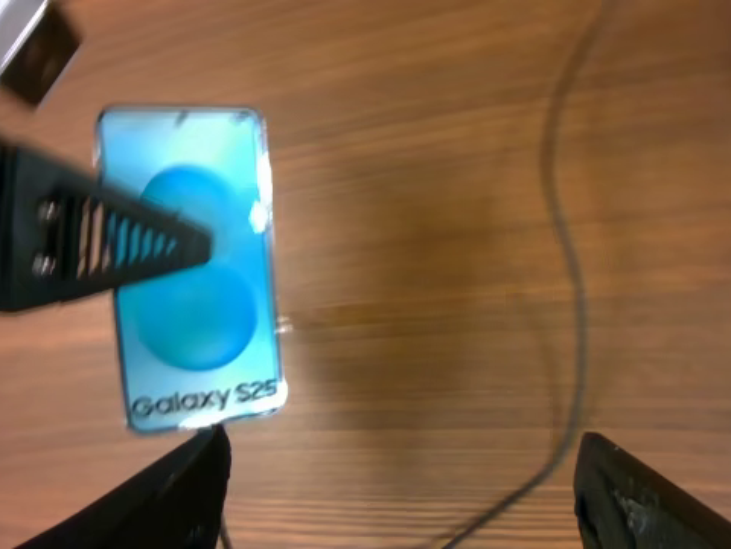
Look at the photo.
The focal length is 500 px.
estimated 3D distance, point x=189, y=40 to point x=116, y=227 ... 36.1 centimetres
distance from camera to point x=666, y=305 ... 30.1 centimetres
farther target (point x=495, y=32, point x=634, y=502) ... point x=495, y=32
point x=189, y=40 camera distance ... 49.5 centimetres
point x=395, y=221 depth from viewpoint ... 37.8 centimetres
camera range gap point x=562, y=284 over point x=116, y=227 ... 11.6 centimetres
Distance (point x=495, y=32, point x=666, y=305) ... 24.5 centimetres
